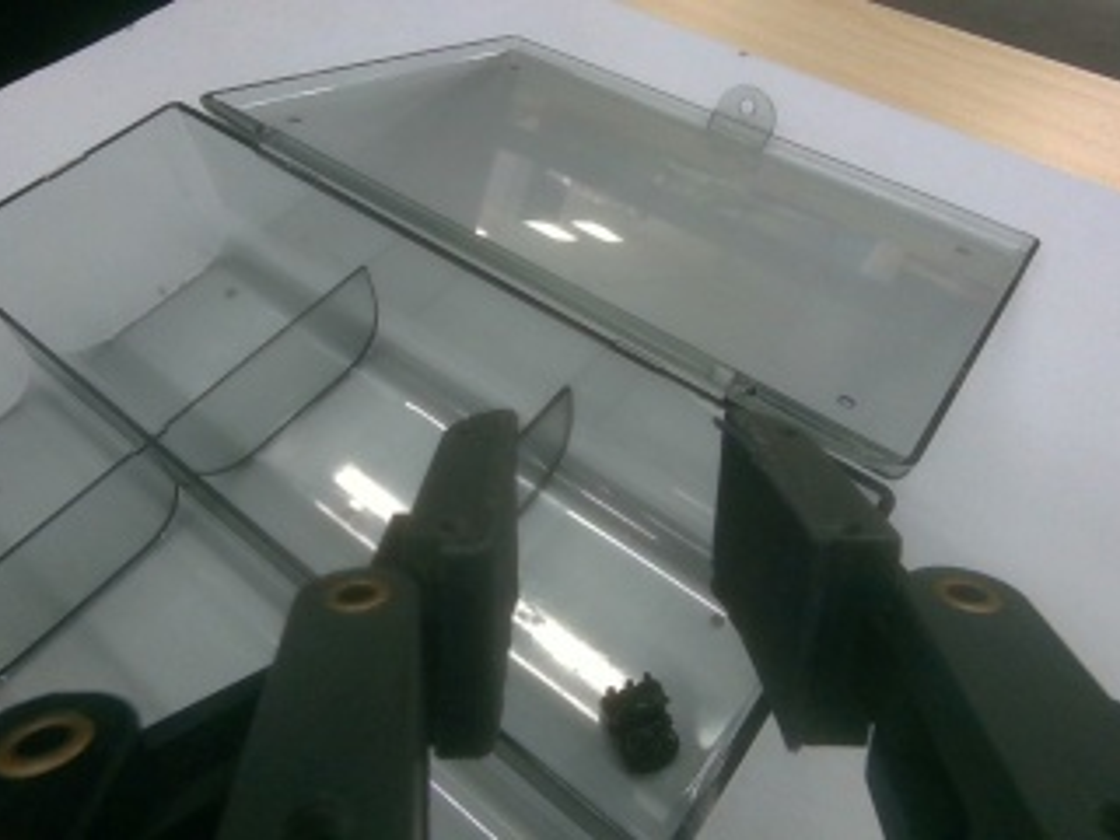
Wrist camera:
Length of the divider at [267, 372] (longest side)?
It's about 0.057 m long.
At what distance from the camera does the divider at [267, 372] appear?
0.168 m.
